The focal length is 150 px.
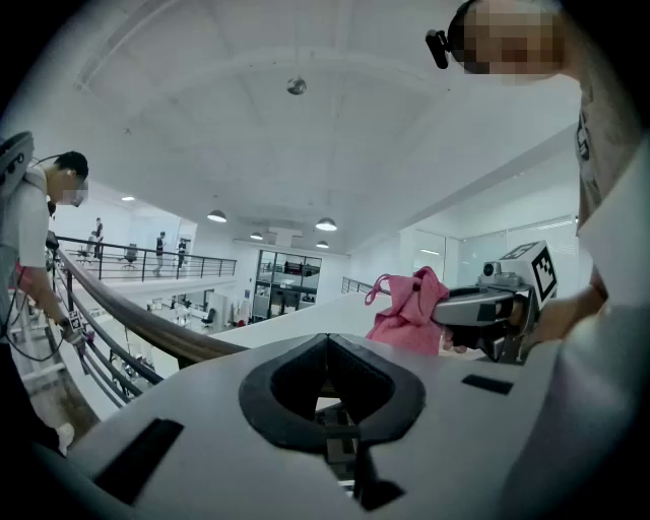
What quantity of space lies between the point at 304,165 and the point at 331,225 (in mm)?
1758

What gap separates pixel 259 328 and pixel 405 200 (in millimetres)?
2998

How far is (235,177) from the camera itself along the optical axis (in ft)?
12.951

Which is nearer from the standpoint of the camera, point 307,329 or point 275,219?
point 307,329

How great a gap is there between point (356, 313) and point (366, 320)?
158 mm

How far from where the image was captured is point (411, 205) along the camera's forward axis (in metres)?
2.188

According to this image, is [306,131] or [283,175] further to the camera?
[283,175]

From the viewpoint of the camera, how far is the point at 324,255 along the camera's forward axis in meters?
8.265

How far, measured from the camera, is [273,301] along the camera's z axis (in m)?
8.298

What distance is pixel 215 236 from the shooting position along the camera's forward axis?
5971 mm

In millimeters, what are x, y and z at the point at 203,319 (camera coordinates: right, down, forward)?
(-6663, 3205, 6680)

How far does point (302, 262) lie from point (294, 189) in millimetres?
4602

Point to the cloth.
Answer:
[408, 311]

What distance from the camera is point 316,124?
2400mm

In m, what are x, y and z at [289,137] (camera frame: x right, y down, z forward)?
(-0.805, -2.626, 2.744)

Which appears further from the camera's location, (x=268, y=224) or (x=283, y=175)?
(x=268, y=224)

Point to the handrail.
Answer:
(141, 319)

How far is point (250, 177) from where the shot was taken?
13.246 ft

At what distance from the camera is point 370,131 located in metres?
2.416
